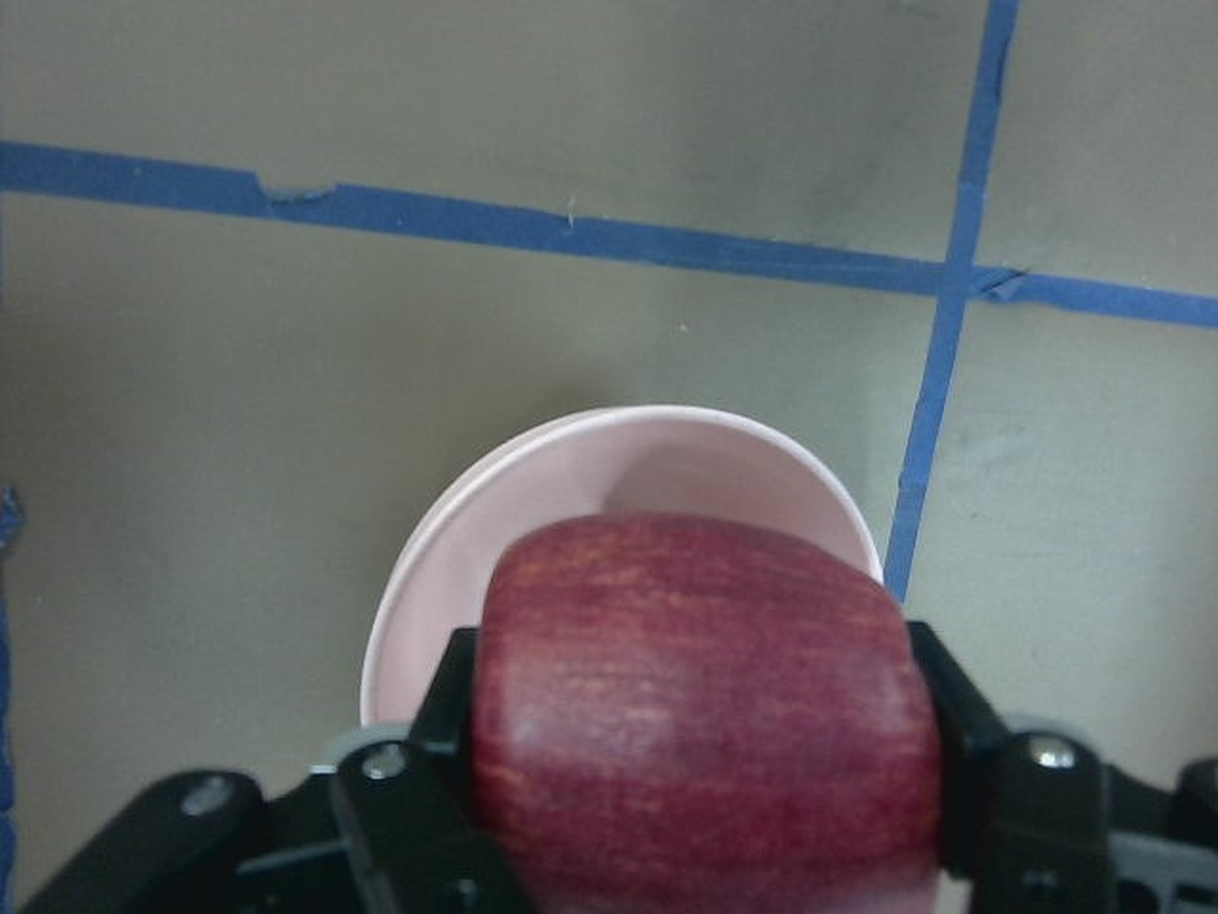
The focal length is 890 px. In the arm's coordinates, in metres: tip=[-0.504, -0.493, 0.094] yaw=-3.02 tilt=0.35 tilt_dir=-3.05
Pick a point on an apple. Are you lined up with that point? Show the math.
Apple: pixel (708, 737)
Where the gripper would land: (688, 669)
Offset right in the picture ~ -0.014 m, ignoring height (the point only appears right of the landing spot because of the viewpoint)
Offset up in the picture ~ 0.011 m, ignoring height (the point only appears below the landing spot because of the viewpoint)
Picture right, in the arm's axes = (cos(yaw), sin(yaw)) = (cos(-3.02), sin(-3.02)) = (-0.993, -0.121)
Picture up, in the arm's axes = (-sin(yaw), cos(yaw)) = (0.121, -0.993)
Move = offset right * picture right + offset up * picture up = -0.014 * (-0.993, -0.121) + 0.011 * (0.121, -0.993) = (0.015, -0.009) m
Goal = tip + move = (-0.504, -0.493) + (0.015, -0.009) = (-0.489, -0.502) m
Distance to move = sqrt(0.015**2 + (-0.009)**2) = 0.017 m
Lined up (within 0.02 m)? 0.017 < 0.02, so yes
